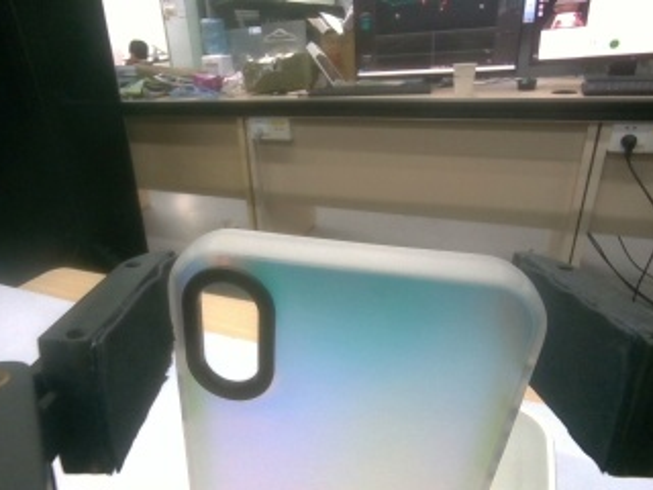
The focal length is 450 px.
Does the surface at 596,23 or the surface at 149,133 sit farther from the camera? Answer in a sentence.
The surface at 149,133 is deeper.
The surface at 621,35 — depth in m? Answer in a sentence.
It's 1.5m away.
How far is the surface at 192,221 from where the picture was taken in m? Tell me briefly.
Estimated at 2.5m.
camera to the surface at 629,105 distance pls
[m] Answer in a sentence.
The surface at 629,105 sits about 1.2m away.
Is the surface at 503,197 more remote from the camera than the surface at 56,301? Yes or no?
yes
